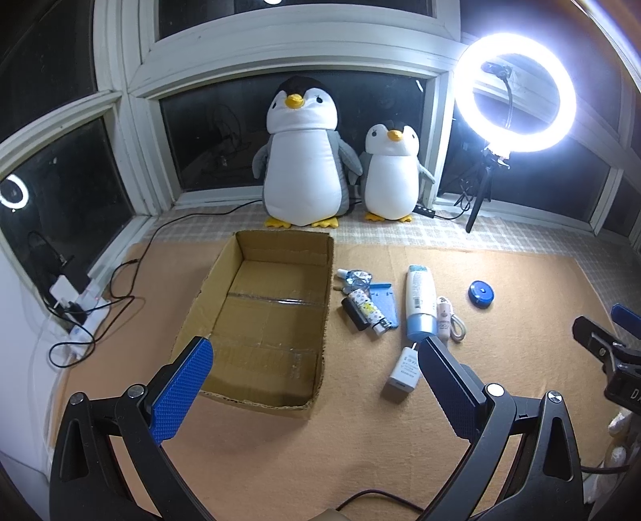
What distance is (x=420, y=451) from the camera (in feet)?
0.664

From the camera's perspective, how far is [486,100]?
307 mm

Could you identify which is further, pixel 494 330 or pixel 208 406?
pixel 494 330

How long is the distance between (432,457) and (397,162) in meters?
0.479

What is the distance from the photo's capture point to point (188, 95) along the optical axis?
428 mm

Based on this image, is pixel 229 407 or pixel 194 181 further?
pixel 194 181

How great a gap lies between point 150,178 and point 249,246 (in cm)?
40.0

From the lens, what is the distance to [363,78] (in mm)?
403

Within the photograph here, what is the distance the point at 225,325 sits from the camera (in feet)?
1.095

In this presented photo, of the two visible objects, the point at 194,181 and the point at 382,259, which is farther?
the point at 194,181

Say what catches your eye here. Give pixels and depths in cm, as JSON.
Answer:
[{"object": "open corrugated cardboard box", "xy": [265, 317], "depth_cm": 34.4}]

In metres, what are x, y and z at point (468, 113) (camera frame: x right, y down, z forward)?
(0.291, -0.291, 0.333)

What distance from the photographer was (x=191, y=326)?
0.276m

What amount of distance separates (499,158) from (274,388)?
618 millimetres

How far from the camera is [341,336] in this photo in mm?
323

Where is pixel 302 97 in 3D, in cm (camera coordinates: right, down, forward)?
(-2.3, -29.6, 35.9)

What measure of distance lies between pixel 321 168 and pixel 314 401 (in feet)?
1.240

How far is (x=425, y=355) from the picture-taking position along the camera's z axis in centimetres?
9.5
